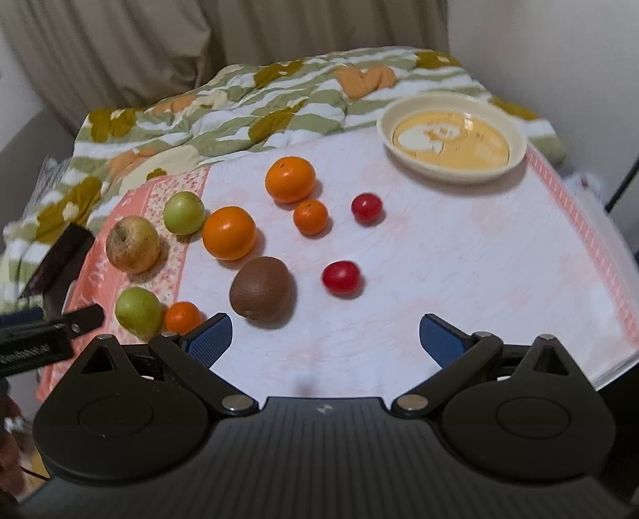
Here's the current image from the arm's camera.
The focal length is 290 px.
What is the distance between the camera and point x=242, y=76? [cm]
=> About 108.3 cm from the camera.
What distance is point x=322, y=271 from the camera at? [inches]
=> It's about 11.2 in away.
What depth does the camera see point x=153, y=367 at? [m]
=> It's roughly 0.079 m from the lens.
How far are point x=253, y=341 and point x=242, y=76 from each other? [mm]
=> Best guess: 1187 mm.
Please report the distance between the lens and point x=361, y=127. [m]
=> That's 0.759 m.
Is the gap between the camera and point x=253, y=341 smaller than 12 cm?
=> nope
